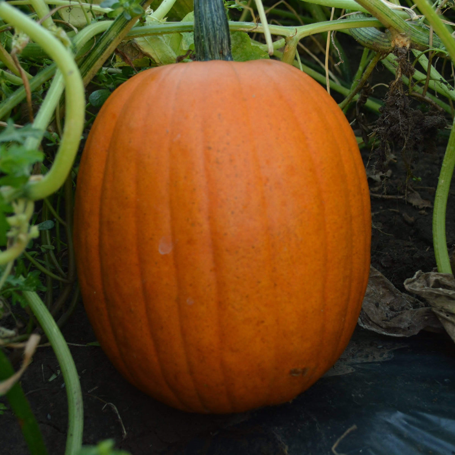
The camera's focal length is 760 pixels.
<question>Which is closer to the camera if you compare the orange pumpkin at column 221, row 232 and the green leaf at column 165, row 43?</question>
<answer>The orange pumpkin</answer>
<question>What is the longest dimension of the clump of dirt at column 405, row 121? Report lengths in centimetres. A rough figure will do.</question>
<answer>12 cm</answer>
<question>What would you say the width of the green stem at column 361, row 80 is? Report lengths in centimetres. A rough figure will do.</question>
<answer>1 cm</answer>
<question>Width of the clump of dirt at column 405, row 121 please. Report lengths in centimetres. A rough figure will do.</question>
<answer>7 cm</answer>
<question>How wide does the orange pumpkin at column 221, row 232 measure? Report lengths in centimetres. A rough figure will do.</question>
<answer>25 cm</answer>
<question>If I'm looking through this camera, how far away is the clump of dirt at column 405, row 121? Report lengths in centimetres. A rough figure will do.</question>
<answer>74 cm</answer>
